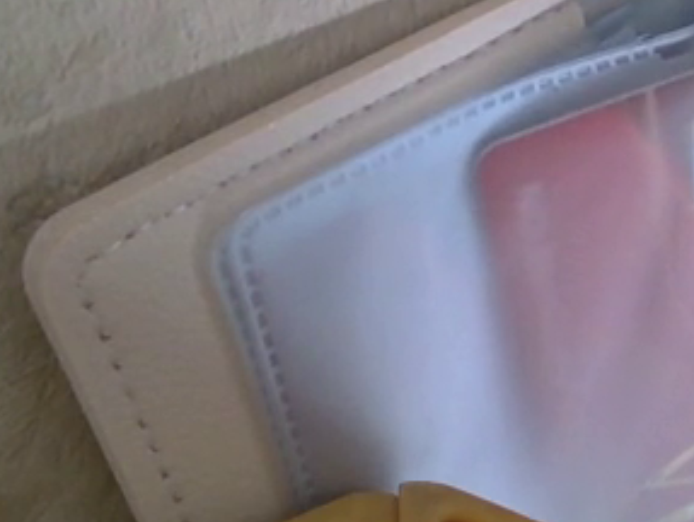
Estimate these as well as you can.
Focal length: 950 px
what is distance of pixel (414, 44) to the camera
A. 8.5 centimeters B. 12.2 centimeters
A
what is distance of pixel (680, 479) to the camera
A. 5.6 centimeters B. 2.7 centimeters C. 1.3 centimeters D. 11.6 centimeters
D
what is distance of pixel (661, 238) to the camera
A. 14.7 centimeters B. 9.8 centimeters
B
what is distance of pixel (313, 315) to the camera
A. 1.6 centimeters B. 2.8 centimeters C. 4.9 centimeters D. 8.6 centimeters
D
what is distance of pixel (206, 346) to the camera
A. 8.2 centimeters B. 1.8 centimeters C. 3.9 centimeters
A
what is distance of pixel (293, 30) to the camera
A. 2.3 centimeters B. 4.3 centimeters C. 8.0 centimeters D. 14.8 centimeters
C
